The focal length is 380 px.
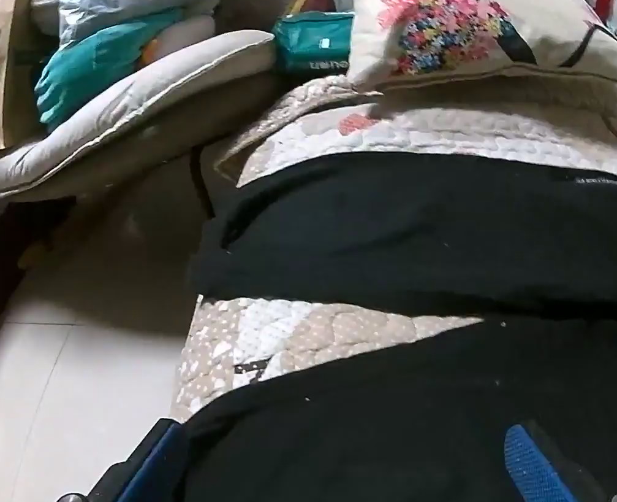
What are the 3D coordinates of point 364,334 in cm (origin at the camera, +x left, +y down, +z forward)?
(-3.2, 4.8, 21.2)

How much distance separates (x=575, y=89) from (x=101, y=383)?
3.003ft

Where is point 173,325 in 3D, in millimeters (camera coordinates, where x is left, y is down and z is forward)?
(265, 136, 691)

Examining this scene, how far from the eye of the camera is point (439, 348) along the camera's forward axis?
0.620ft

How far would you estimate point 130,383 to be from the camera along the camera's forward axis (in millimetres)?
604

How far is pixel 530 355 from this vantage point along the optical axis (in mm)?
177

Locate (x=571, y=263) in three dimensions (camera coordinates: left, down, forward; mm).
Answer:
(-184, 2, 221)

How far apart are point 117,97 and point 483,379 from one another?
480 mm

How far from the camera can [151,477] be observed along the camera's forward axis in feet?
0.26

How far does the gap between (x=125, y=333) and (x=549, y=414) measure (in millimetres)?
738

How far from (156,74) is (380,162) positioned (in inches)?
11.63

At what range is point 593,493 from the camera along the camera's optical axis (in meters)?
0.05

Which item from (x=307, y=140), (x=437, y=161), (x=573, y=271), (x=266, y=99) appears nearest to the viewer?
(x=573, y=271)

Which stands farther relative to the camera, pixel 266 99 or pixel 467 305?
pixel 266 99

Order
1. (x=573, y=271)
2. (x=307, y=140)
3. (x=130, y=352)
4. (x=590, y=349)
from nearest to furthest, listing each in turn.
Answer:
1. (x=590, y=349)
2. (x=573, y=271)
3. (x=307, y=140)
4. (x=130, y=352)

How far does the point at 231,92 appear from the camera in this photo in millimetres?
436

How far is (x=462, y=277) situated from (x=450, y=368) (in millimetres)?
61

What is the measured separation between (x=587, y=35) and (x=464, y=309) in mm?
362

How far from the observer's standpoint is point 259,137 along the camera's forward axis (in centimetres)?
43.2

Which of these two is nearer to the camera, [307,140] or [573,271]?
[573,271]

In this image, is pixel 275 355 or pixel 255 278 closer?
pixel 275 355

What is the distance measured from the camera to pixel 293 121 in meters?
0.43

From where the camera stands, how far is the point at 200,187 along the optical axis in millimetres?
628
